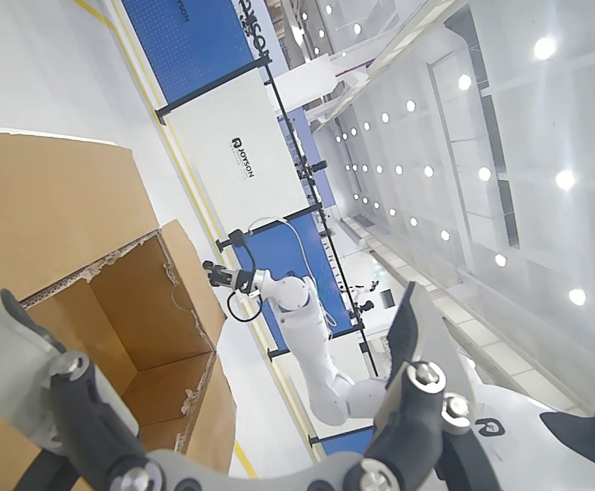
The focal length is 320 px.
What is the true 3D distance from the box near <52, 204> to the spot at <169, 205>?
A) 6.98 m
B) 3.45 m
C) 2.43 m
D) 4.91 m
C)
Estimate the distance that separates the spot at <543, 352> and the spot at <332, 118>.
A) 11.24 m
B) 6.46 m
B)
From where the camera sits, does the box near <52, 204> lie nearer than the spot at <167, 167>?
A) No
B) Yes
B)
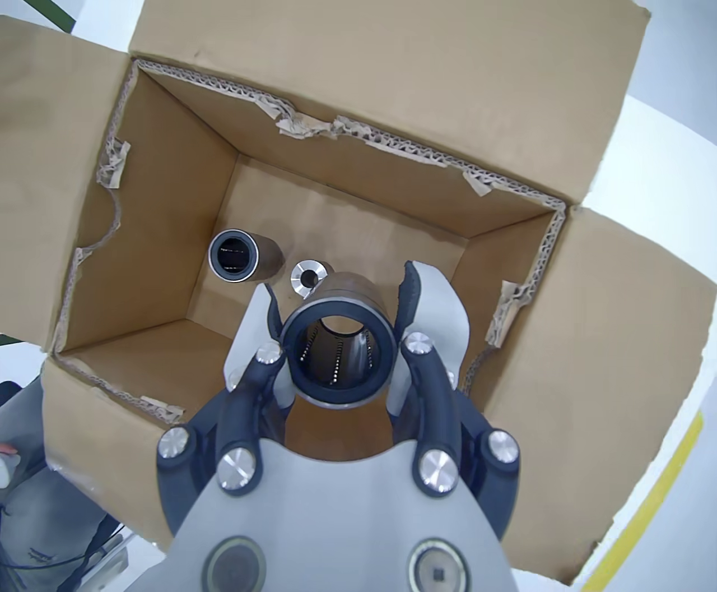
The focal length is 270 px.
What is the true 3D distance from the cardboard box near <359, 169> to the linear bearing near <339, 396>?
A) 0.04 m
B) 0.09 m
C) 0.02 m
D) 0.17 m
D)
Estimate the distance that separates the spot at <507, 252> and the spot at <153, 39>.
A) 0.28 m
B) 0.18 m
A)
From where the camera sits, does the cardboard box near <359, 169> lie nearer than the linear bearing near <339, 396>?
A) Yes
B) No
B)
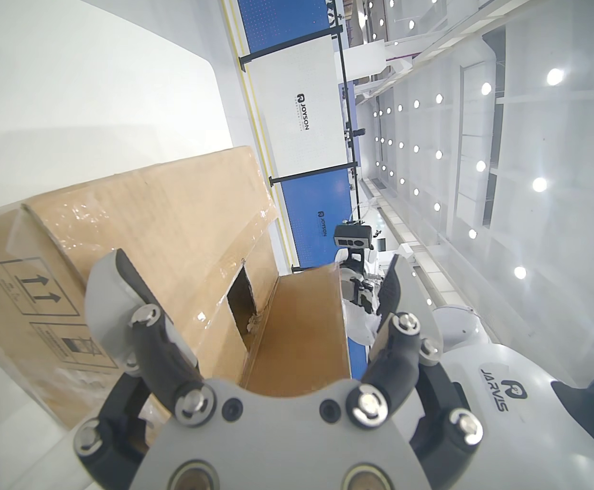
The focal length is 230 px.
What is the true 3D distance from the spot at <502, 137> to the spot at <200, 229>?
A) 4.15 m
B) 6.13 m
C) 9.06 m
B)
Estimate the distance that separates the spot at <520, 100> and the box near <157, 222>.
A) 2.94 m
B) 12.31 m
C) 25.18 m
D) 6.02 m
D)
From where the camera sits, does the spot at <473, 167> lie nearer than the box near <157, 222>?
A) Yes
B) No
B)
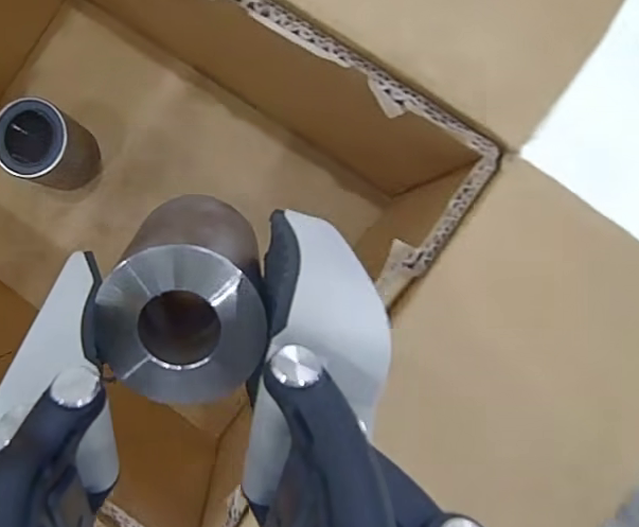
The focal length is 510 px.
What is the true 3D distance from the spot at <246, 122> to the steel cylinder near <183, 326>?
A) 1.33 m
B) 0.47 m
C) 0.28 m
D) 0.79 m
C)
Estimate the distance that separates the spot at <513, 250> and the spot at <194, 310>.
A) 0.16 m
B) 0.08 m
C) 0.11 m
A)
From where the camera sits, does the steel cylinder near <183, 326> lie nearer than the spot at <303, 6>?
A) Yes
B) No
A)
